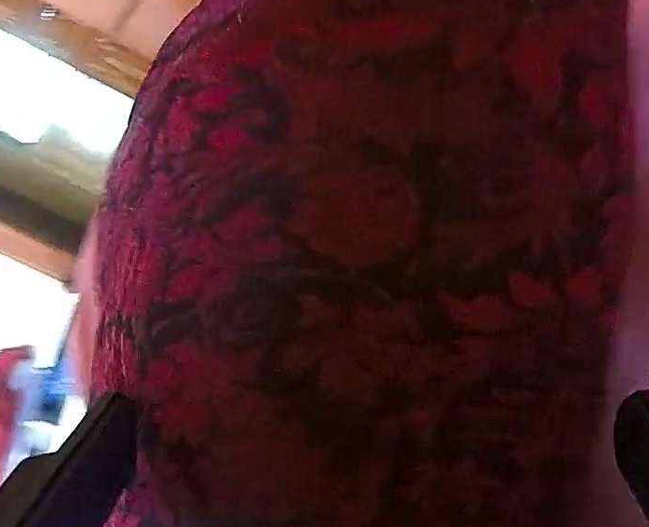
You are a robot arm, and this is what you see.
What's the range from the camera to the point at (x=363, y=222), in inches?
Around 3.9 inches.

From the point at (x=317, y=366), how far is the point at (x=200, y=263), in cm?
2.7 centimeters or so.

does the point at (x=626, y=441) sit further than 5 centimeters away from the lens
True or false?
True

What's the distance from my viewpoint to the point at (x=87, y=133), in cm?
It's 286.7 centimeters away.

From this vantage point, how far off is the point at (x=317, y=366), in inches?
It's 3.7 inches away.

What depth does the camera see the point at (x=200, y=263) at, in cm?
10.0 centimeters from the camera.

